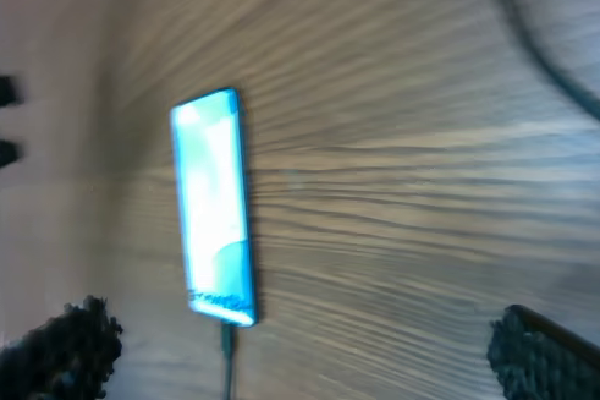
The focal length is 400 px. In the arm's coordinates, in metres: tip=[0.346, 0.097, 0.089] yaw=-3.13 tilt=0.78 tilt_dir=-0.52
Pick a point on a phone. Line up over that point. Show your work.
Phone: at (208, 135)
Going straight down, the gripper lands at: (464, 249)
Error right in the picture ≈ -0.176 m
Error up in the picture ≈ 0.052 m
Picture right, in the arm's axes = (cos(yaw), sin(yaw)) = (cos(-3.13), sin(-3.13)) = (-1.000, -0.012)
Picture up, in the arm's axes = (-sin(yaw), cos(yaw)) = (0.012, -1.000)
Move = error right × picture right + error up × picture up = -0.176 × (-1.000, -0.012) + 0.052 × (0.012, -1.000) = (0.177, -0.050) m
Target = tip + move = (0.346, 0.097) + (0.177, -0.050) = (0.523, 0.047) m
Length of the move = √(0.177² + (-0.050)²) = 0.184 m
Lined up to begin with (within 0.02 m)? 0.184 ≥ 0.02, so no
